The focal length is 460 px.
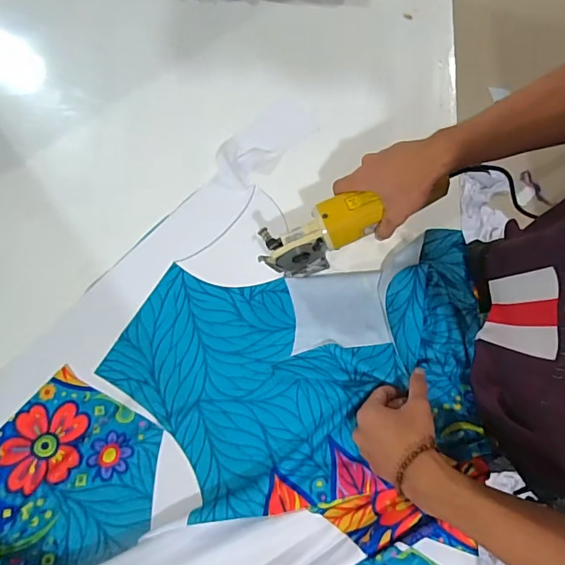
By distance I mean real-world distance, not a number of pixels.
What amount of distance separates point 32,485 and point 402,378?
1.407ft

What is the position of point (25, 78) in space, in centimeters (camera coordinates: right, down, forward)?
(-39.0, -31.6, 77.7)

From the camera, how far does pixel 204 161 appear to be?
73.5 centimetres

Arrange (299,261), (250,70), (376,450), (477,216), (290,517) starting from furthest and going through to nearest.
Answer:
1. (477,216)
2. (250,70)
3. (299,261)
4. (290,517)
5. (376,450)

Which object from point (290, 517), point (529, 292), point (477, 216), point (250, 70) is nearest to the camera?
point (529, 292)

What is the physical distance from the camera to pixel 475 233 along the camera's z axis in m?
1.405

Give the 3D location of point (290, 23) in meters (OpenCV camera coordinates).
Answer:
(0.018, -0.430, 0.771)

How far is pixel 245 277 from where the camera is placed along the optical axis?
62.6cm

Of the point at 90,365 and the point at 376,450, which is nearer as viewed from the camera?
the point at 376,450

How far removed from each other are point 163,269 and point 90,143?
269 millimetres

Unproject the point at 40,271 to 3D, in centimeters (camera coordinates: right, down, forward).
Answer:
(-34.6, -1.7, 73.2)

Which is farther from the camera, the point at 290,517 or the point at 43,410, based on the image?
the point at 43,410

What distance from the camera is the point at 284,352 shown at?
0.584m

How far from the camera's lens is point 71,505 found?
21.67 inches

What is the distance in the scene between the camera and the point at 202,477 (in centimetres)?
54.3

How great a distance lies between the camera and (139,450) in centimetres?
56.4

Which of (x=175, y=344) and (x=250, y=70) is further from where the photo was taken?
(x=250, y=70)

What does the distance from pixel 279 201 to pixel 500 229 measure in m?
1.022

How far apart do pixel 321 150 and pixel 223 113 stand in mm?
169

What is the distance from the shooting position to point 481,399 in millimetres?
502

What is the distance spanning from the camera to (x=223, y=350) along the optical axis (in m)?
0.595

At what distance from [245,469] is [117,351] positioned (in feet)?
0.714

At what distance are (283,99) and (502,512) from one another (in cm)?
61.4
